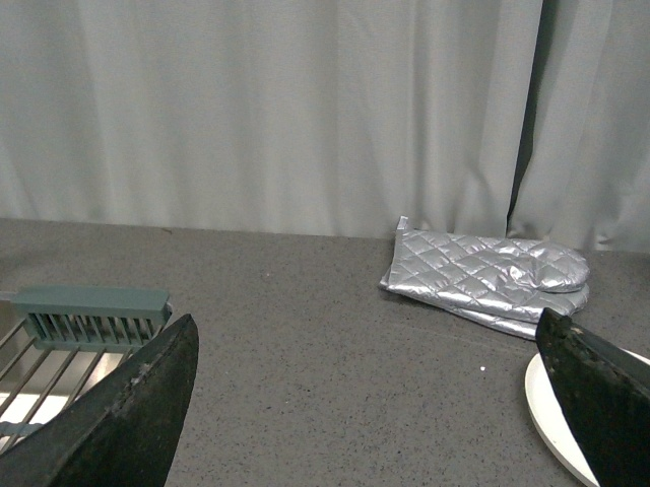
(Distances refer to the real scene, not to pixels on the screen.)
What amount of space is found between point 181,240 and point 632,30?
67.3 centimetres

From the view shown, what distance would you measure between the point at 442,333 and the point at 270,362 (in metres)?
0.207

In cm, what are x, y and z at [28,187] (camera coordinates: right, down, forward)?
(-48.6, -10.2, 65.9)

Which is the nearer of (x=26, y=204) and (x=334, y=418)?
(x=334, y=418)

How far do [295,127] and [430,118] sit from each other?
0.618 feet

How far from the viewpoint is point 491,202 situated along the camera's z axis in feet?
1.988

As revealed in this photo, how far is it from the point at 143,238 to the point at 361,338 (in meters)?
0.389

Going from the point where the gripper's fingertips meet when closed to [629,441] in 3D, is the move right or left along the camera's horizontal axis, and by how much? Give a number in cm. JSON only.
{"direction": "right", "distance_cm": 4.5}

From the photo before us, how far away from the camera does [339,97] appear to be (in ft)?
1.792

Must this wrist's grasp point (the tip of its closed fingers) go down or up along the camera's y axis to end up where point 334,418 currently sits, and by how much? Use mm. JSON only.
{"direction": "down", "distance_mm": 143}

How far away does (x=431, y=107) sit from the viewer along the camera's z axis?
0.550m

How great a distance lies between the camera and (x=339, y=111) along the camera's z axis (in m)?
0.555

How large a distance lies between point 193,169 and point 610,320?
617 mm

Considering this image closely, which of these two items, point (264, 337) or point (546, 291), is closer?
point (264, 337)

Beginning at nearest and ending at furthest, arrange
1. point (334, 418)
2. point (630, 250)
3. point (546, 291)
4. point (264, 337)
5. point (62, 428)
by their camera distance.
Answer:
point (62, 428)
point (334, 418)
point (264, 337)
point (546, 291)
point (630, 250)

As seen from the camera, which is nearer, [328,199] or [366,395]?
[366,395]

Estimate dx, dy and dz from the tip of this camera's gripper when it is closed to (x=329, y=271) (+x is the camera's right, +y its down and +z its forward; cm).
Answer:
(-0.3, 1.3, 48.1)

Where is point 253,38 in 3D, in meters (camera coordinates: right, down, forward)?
(-0.092, -0.272, 0.518)

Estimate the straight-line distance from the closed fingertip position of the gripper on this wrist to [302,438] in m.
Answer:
0.307

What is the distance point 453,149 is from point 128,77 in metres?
0.465

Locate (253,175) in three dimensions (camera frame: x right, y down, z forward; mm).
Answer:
(-108, -113, 617)

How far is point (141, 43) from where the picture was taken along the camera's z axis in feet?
1.737

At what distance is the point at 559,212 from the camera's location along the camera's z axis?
62.1 centimetres

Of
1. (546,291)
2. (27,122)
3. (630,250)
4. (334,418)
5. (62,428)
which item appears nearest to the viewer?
(62,428)

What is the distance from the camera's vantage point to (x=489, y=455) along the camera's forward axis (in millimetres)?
358

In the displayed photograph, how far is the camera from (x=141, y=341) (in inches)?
19.35

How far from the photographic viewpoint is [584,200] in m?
0.622
